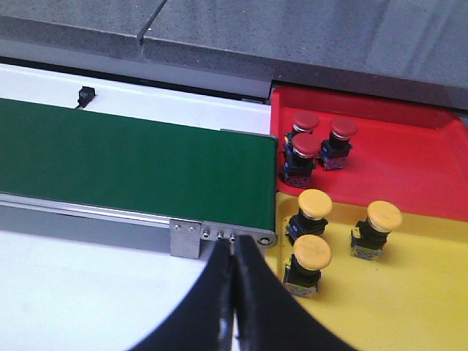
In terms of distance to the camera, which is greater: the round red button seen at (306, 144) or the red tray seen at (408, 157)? the red tray
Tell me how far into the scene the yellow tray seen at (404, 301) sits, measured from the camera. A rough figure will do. 40 centimetres
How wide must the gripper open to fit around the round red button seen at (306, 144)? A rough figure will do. 4 centimetres
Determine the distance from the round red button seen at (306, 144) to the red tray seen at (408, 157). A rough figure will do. 22 centimetres
